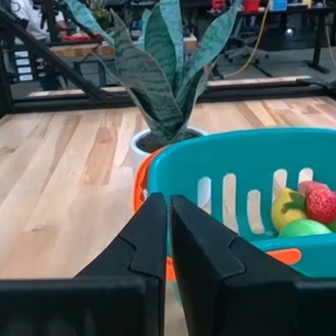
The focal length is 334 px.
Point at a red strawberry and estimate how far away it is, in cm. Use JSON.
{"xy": [326, 201], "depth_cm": 27.4}
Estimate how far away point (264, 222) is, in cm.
32.2
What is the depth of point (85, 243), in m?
0.36
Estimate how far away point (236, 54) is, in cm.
356.3
